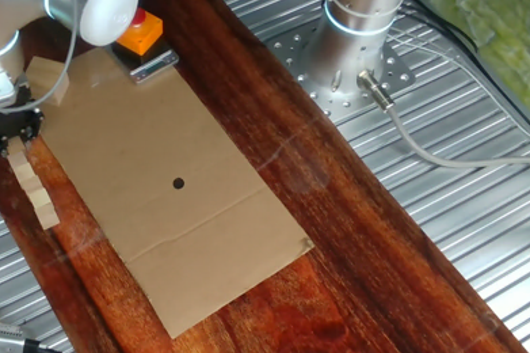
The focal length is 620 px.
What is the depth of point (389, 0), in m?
1.013
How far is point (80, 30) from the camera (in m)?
0.804
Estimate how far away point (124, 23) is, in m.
0.830
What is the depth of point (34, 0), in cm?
79.9
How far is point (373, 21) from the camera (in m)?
1.049
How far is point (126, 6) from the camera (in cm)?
80.7
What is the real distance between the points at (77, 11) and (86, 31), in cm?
2.7
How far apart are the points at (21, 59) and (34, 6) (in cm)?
10.8
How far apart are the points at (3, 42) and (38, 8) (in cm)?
6.5
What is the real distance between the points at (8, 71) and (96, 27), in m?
0.165
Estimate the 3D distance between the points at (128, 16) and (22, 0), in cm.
13.5
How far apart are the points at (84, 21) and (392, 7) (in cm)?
53.2
